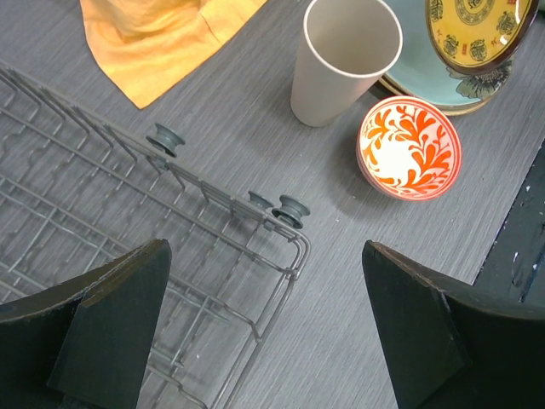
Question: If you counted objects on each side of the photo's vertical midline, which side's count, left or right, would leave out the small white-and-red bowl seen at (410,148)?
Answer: left

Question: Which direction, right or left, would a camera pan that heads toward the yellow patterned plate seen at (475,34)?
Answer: right

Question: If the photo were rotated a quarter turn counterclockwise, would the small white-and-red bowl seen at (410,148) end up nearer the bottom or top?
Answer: top

